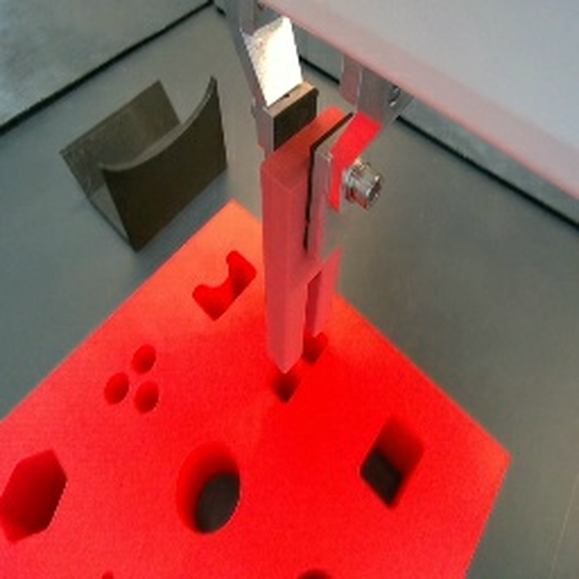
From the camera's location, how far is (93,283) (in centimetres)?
31.1

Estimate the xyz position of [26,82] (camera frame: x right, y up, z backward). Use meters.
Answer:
(-0.301, 0.185, -0.412)

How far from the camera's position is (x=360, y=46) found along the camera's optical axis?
7.1cm

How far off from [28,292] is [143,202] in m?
0.118

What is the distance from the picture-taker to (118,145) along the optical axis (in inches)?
14.22

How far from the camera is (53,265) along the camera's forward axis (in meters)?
0.321

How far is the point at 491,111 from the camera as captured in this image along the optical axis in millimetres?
60

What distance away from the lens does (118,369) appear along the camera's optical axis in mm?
220

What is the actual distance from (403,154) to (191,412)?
11.86 inches

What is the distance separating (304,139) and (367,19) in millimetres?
61

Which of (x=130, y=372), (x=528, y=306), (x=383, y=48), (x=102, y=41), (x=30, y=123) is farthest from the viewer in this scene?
(x=102, y=41)

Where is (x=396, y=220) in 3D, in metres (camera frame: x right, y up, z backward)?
(0.110, 0.052, -0.340)

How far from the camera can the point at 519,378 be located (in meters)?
0.268

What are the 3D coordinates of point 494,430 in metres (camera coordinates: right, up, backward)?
(0.151, -0.074, -0.251)

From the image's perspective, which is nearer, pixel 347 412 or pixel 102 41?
pixel 347 412

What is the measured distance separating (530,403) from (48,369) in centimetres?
36.7

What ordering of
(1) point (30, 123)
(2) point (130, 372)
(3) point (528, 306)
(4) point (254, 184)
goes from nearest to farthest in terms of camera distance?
(2) point (130, 372) < (3) point (528, 306) < (4) point (254, 184) < (1) point (30, 123)

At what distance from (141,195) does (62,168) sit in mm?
143

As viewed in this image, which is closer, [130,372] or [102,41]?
[130,372]

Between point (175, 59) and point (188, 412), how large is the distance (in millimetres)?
397

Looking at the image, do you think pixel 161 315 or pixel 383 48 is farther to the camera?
pixel 161 315

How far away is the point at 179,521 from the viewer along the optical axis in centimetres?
18.2

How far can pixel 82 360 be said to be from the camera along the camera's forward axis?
223mm
